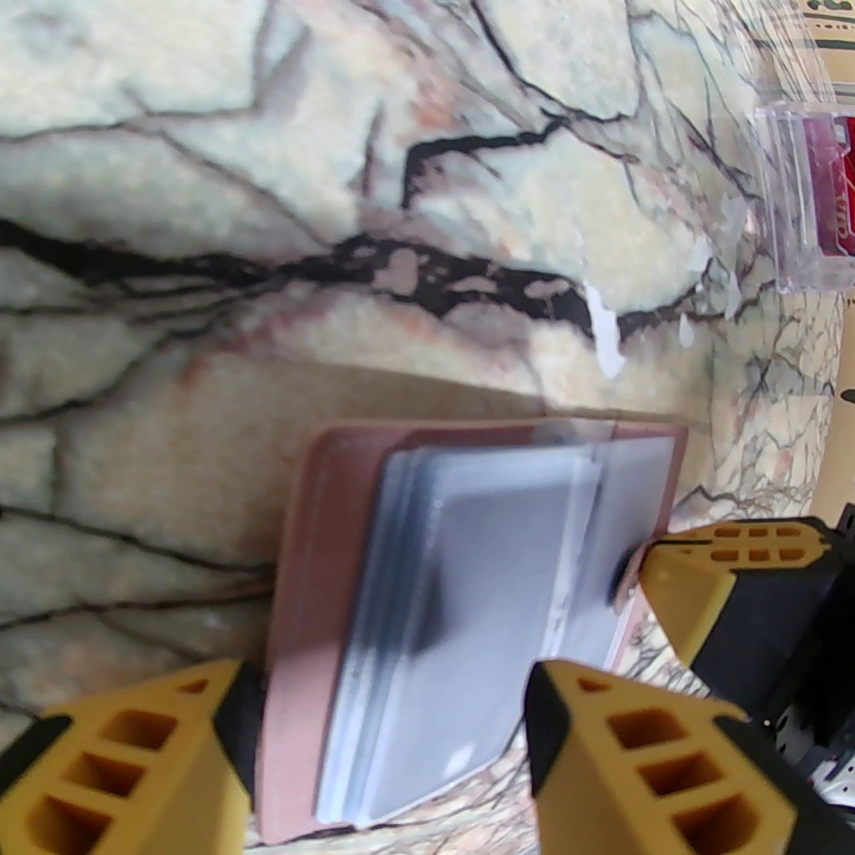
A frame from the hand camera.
how far up or down should you move the gripper, in its own frame, to line up on the dusty-pink leather-like folding card holder at (333, 497)? Answer in m. Round it. Return JSON. Positive means up.

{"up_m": 0.03}

